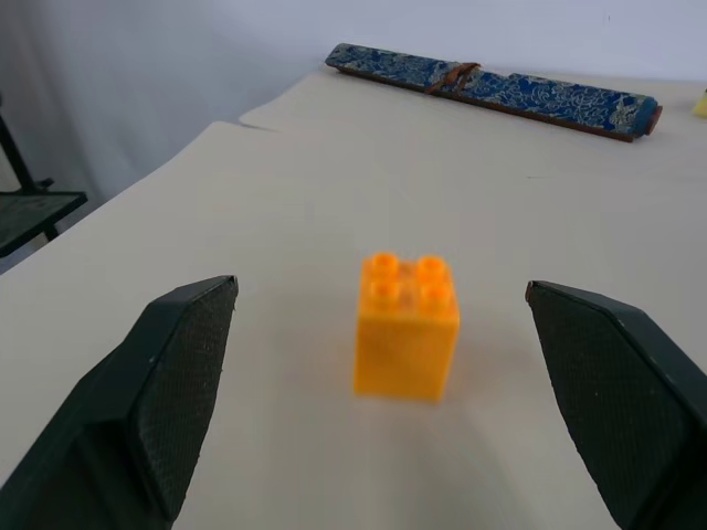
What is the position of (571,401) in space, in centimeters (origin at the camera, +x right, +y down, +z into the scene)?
(4.1, 2.6, 8.2)

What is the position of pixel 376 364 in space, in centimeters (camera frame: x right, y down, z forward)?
(0.8, 3.4, 14.9)

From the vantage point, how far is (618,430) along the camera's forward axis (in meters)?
0.069

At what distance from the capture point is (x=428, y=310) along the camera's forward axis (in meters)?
0.140

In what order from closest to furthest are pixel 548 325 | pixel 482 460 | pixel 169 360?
pixel 169 360
pixel 548 325
pixel 482 460

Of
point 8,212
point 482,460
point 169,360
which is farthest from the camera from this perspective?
point 8,212

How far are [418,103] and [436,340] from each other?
42.6cm

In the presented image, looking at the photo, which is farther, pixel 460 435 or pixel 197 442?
pixel 460 435

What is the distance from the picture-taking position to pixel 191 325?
0.248 ft

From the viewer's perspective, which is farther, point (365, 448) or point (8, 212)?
point (8, 212)

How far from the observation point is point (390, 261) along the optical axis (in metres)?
0.151

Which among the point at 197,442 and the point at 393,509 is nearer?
the point at 197,442

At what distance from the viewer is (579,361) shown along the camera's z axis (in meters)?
0.081

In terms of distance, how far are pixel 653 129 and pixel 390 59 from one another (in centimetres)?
33.4

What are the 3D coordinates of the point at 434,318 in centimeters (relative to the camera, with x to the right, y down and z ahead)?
(2.6, 1.7, 13.9)

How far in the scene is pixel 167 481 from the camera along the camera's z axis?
0.065 m

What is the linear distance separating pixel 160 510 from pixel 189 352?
0.079ft

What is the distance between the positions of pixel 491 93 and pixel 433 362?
438mm

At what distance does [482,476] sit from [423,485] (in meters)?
0.017

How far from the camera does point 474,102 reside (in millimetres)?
507

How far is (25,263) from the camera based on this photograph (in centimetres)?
21.2

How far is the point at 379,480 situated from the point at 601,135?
1.427 ft

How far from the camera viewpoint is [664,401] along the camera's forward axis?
0.201 feet
